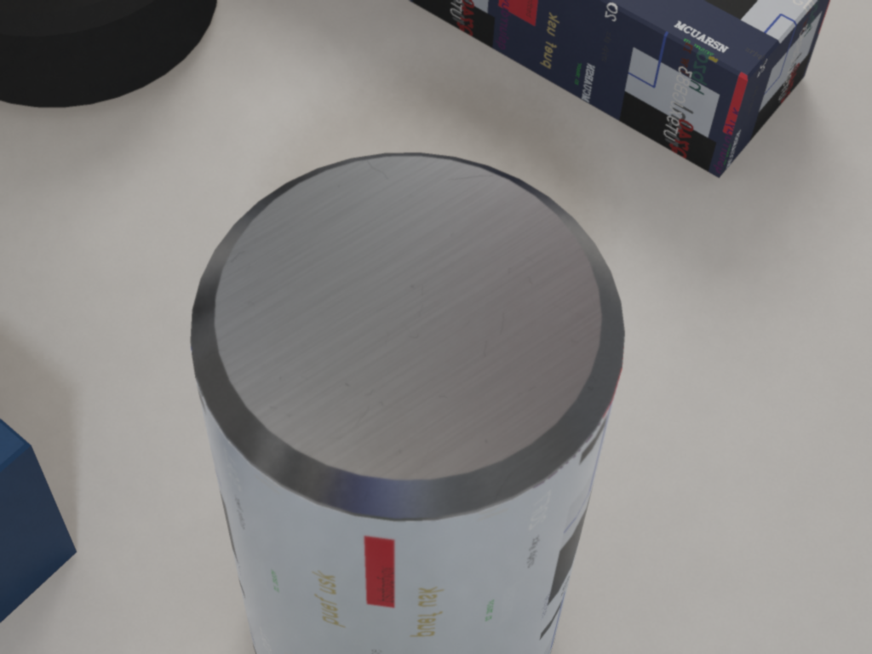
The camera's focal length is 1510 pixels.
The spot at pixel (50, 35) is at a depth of 38 cm.
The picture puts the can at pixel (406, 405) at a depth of 22 cm.
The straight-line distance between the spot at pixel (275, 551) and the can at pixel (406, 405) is 4 cm.
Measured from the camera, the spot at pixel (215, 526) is 34 cm away.
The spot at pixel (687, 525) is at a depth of 34 cm.
